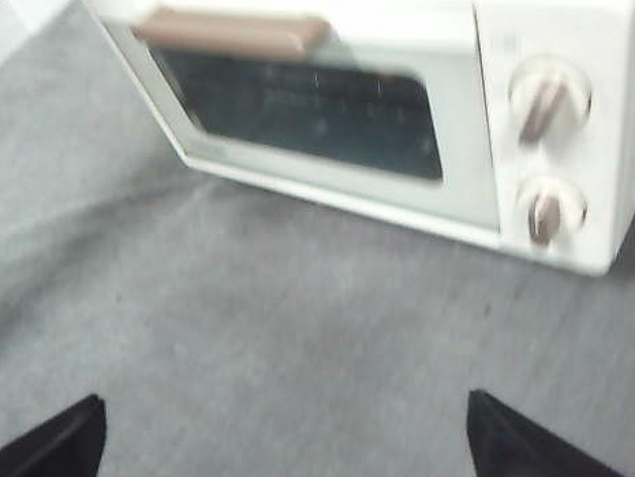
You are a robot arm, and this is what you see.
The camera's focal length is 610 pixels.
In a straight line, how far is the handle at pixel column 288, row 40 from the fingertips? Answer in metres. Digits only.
0.249
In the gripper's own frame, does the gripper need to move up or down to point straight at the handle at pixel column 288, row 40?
up
